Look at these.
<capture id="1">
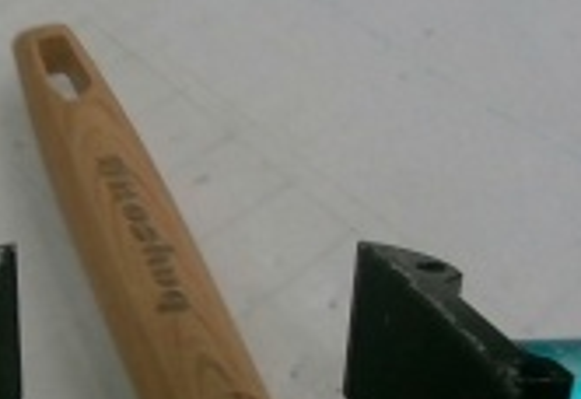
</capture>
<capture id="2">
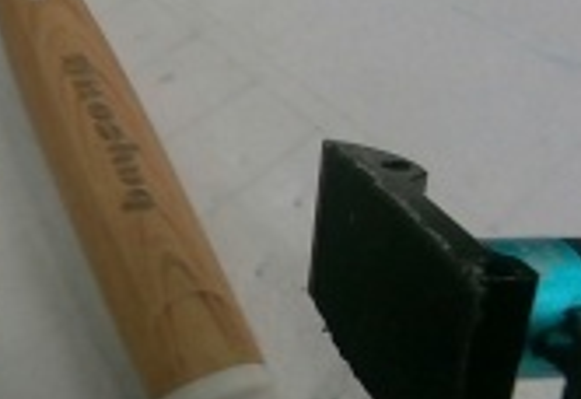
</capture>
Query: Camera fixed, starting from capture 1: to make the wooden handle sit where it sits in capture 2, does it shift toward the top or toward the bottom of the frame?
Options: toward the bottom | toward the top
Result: toward the top
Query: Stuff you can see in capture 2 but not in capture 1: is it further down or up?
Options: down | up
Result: down
